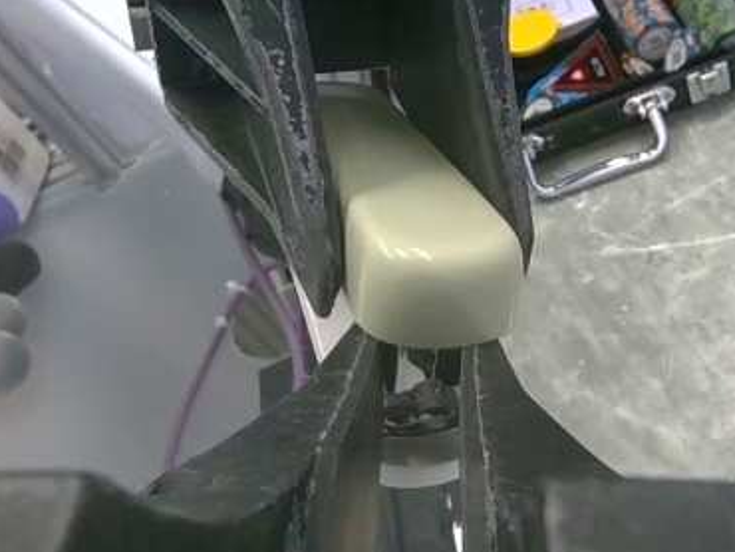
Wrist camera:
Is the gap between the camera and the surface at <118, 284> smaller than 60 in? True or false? true
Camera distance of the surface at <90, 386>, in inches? 24.6 in
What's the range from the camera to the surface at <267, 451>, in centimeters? 8.7 cm
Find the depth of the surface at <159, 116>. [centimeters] 47.5 cm
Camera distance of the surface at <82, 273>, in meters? 0.723 m
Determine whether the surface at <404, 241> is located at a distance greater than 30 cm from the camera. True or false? false
